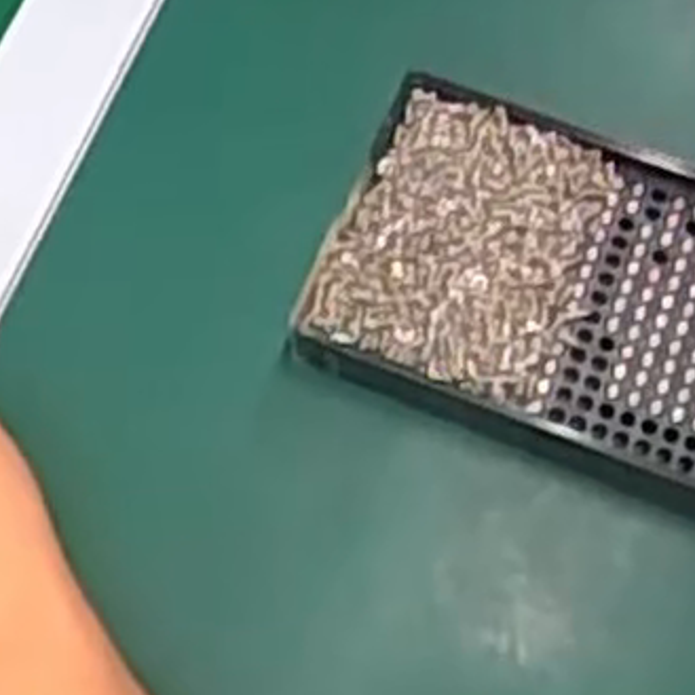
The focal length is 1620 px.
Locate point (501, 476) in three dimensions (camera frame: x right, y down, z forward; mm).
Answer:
(42, 35, 454)

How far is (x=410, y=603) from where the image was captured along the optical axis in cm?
44.6

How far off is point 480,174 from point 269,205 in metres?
0.07

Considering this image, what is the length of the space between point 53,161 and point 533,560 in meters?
0.18

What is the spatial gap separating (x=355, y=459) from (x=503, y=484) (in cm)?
4.1

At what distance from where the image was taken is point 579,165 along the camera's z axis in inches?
18.33

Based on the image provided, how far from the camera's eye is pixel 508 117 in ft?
1.53

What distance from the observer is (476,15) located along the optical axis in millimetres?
508

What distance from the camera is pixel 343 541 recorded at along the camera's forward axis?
1.472 ft

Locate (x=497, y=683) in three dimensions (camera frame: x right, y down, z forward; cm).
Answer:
(3.9, 8.8, 44.4)

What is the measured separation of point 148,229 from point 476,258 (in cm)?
10.1

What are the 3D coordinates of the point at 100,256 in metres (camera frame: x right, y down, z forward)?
(-0.073, -0.027, 0.478)

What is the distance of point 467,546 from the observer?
450 mm

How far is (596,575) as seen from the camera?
45.0cm

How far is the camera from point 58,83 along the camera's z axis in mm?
492

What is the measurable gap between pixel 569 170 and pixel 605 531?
0.10 meters

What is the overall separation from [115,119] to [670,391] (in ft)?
0.60

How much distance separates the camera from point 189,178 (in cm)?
49.1

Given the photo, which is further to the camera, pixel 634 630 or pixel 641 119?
pixel 641 119
